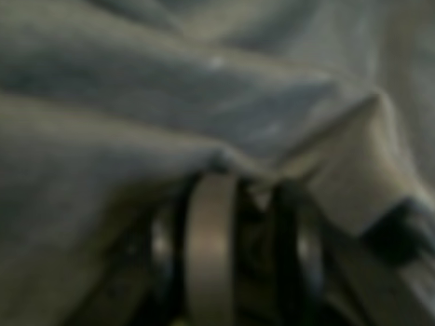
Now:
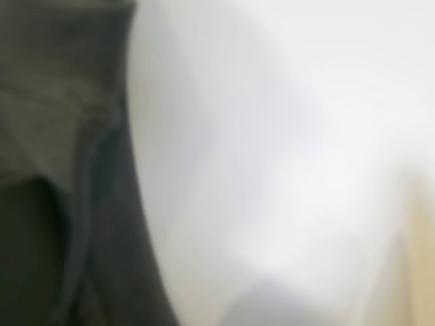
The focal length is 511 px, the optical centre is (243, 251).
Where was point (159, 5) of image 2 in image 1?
out of view
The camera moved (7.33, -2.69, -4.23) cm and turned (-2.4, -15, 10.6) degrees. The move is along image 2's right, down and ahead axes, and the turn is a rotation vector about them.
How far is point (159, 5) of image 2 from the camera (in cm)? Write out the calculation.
Same point in image 1: out of view, so can't triangulate
Estimated depth ~ 13.7 cm
